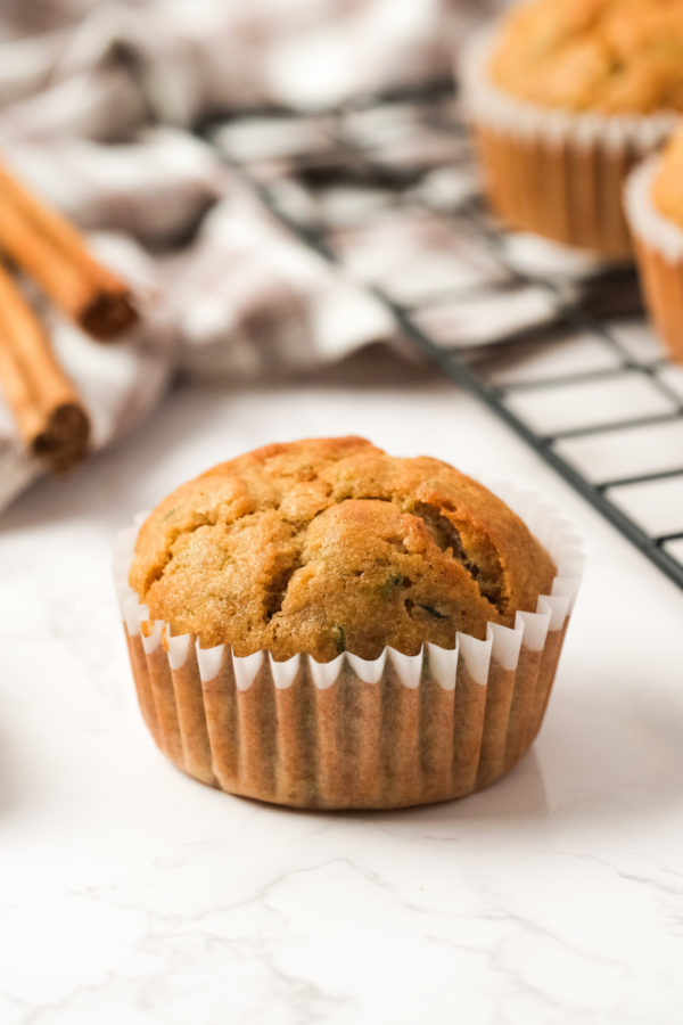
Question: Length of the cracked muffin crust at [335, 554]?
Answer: about 63 mm

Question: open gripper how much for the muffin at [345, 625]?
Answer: about 67 mm

